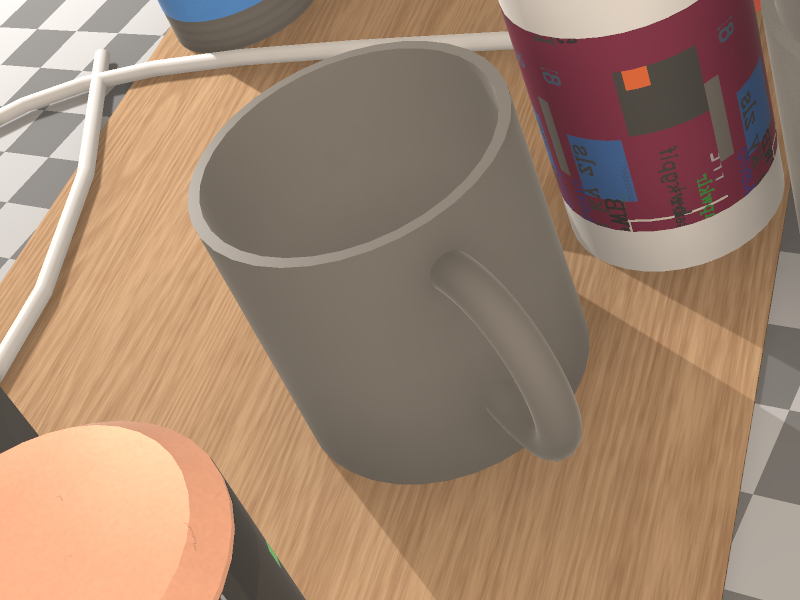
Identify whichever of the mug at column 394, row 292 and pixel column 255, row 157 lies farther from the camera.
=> pixel column 255, row 157
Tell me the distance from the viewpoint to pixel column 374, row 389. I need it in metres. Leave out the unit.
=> 0.315
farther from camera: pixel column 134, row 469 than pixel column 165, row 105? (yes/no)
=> no
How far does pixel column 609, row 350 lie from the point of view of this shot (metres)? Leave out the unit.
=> 0.350
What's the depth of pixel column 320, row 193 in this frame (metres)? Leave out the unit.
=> 0.364
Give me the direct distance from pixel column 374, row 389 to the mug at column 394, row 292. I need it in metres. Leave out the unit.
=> 0.031
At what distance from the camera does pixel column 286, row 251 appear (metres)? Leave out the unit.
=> 0.362
